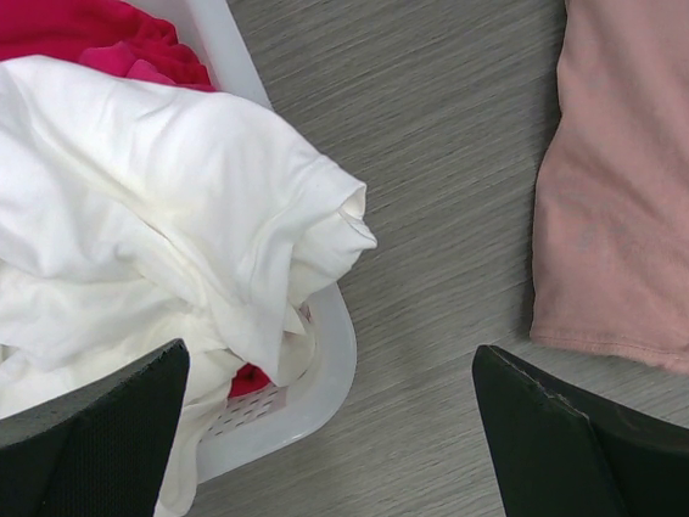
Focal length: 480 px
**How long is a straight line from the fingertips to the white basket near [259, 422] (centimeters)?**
Straight-line range from the fingertips to the white basket near [259, 422]: 6.6 centimeters.

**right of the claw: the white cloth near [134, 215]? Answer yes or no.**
No.

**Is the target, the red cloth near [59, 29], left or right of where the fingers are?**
From the hand's current position, the red cloth near [59, 29] is to the left.

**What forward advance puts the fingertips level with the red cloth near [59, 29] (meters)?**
For the fingertips to be even with the red cloth near [59, 29], the arm must advance 0.174 meters.

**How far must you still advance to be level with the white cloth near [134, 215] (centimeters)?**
Only counting the approach direction, the white cloth near [134, 215] is forward of the fingertip plane by 6.9 centimeters.

